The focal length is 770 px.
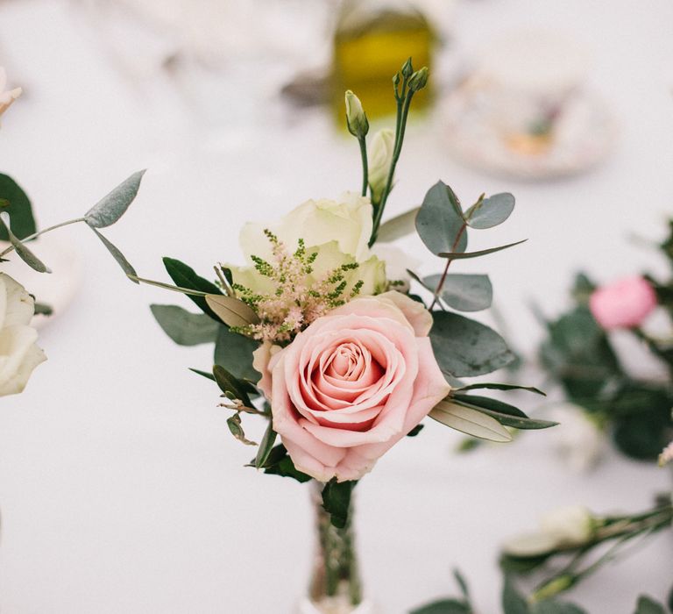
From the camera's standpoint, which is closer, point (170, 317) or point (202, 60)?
point (170, 317)

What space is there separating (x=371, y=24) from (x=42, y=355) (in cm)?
81

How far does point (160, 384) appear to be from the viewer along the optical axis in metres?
0.82

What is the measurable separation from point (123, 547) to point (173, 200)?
51 cm

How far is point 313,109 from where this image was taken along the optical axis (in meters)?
1.16

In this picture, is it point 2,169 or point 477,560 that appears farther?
point 2,169

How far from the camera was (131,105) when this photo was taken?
1188 millimetres

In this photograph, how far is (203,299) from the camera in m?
0.40

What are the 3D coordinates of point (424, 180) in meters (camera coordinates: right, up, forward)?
(0.12, 0.18, 1.07)

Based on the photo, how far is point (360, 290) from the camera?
397 millimetres

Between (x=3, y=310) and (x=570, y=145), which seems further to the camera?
(x=570, y=145)

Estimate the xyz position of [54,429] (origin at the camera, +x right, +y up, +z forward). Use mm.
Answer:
(-283, -123, 770)

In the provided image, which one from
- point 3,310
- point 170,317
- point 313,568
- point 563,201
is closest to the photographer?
point 3,310

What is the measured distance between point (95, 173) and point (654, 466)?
80 centimetres

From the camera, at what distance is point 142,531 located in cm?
69

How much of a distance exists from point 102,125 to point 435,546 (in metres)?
0.81

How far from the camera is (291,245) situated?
39cm

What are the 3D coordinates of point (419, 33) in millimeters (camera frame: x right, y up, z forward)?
(113, 372, 1045)

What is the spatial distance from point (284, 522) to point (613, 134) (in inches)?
29.4

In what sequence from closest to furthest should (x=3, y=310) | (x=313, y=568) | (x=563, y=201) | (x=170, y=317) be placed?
(x=3, y=310) < (x=170, y=317) < (x=313, y=568) < (x=563, y=201)

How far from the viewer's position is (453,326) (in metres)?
0.43

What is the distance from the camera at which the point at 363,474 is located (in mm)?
368

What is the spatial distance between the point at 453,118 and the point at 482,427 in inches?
32.6
